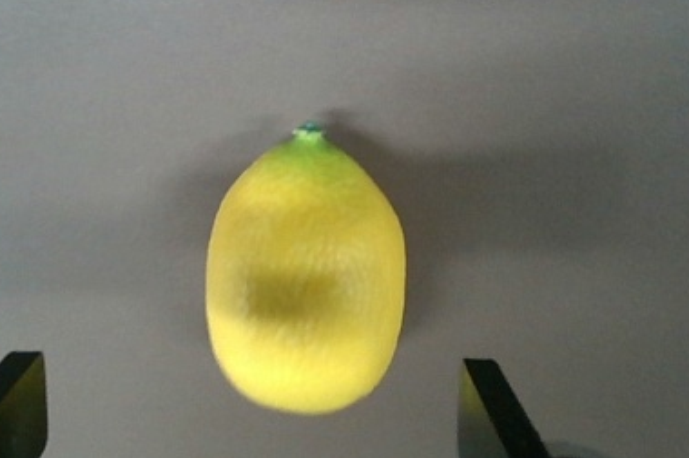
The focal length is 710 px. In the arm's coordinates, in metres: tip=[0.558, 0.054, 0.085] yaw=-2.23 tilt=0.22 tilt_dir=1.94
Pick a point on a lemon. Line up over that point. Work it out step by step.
Lemon: pixel (305, 250)
Spot straight below the gripper: (272, 324)
Offset right in the image: about 0.009 m
Offset up in the image: about 0.020 m
Image right, in the arm's axes = (cos(yaw), sin(yaw)) = (cos(-2.23), sin(-2.23)) = (-0.612, -0.790)
Image up, in the arm's axes = (-sin(yaw), cos(yaw)) = (0.790, -0.612)
Move = offset right * image right + offset up * image up = 0.009 * (-0.612, -0.790) + 0.020 * (0.790, -0.612) = (0.010, -0.019) m
New position = tip + move = (0.558, 0.054) + (0.010, -0.019) = (0.568, 0.035) m
Distance to move = sqrt(0.010^2 + (-0.019)^2) = 0.021 m
Lined up to begin with (within 0.02 m)? 0.021 >= 0.02, so no
